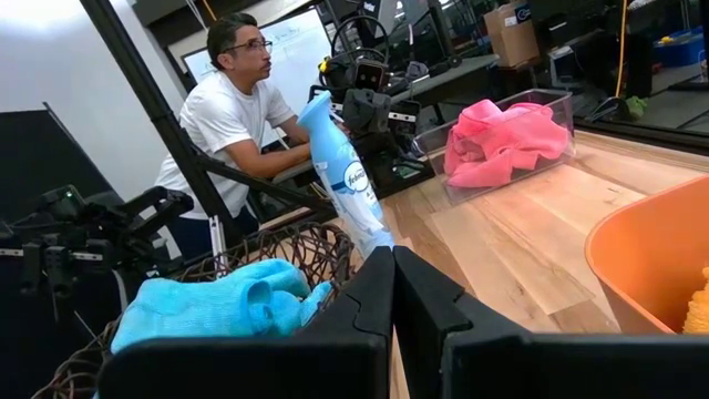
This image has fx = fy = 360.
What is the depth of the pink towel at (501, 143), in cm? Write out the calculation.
True size ≈ 18.6 cm
Edge pixels: (448, 143), (566, 143)
Size in the image = 566 − 448 = 118 px
Distance = focal length × true size / size in the image = 360 × 18.6 / 118 = 56.7 cm
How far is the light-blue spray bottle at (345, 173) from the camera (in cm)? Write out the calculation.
True size ≈ 5.8 cm
Edge pixels: (323, 184), (362, 167)
Size in the image = √((362 − 323)² + (184 − 167)²) = 43 px
Distance = focal length × true size / size in the image = 360 × 5.8 / 43 = 48.6 cm
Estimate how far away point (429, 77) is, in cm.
123.7
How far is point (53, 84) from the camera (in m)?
2.44
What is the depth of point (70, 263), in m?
0.56
